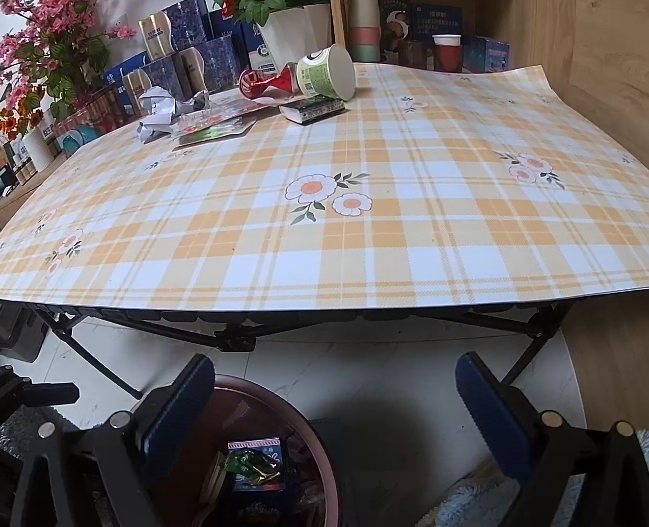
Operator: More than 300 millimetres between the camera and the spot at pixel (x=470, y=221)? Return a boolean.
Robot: false
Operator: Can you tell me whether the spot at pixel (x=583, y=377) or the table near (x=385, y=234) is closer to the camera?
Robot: the table near (x=385, y=234)
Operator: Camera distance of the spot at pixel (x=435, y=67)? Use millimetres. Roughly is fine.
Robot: 553 millimetres
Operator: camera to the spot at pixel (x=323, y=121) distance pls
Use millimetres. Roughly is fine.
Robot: 322 millimetres
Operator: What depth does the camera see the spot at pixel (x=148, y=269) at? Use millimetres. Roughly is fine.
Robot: 185 millimetres
